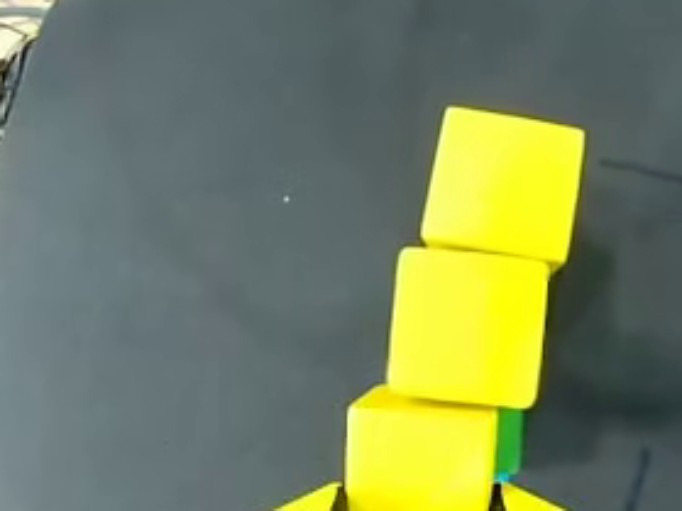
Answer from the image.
**Please identify which of the end yellow cube located at (424, 470) and the spot at (77, 328) is nearest the camera.**
Pretty sure it's the end yellow cube located at (424, 470).

**Determine whether the spot at (6, 421) is positioned farther from the camera than the spot at (526, 94).**
Yes.

**Which sits closer to the camera, the spot at (551, 341) or the spot at (59, 433), in this frame?**
The closer one is the spot at (551, 341).

**What distance is the spot at (575, 99) from the camera at?**
The depth is 7 inches.

